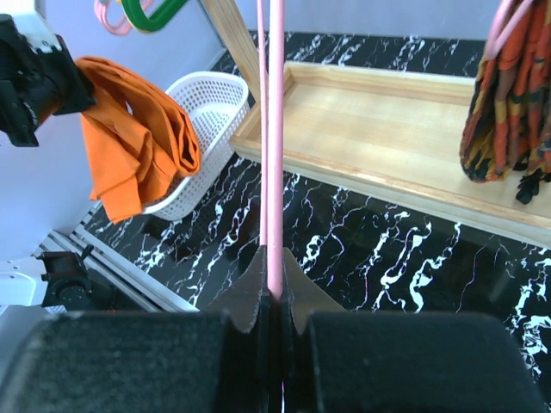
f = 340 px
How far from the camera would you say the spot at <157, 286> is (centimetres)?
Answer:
62.7 cm.
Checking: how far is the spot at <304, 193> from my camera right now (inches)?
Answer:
24.3 in.
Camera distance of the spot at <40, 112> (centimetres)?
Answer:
39.0 cm.
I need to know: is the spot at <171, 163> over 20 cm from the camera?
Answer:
Yes.
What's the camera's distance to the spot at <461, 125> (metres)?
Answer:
0.567 m.
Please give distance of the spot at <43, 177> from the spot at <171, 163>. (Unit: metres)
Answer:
0.404 m.
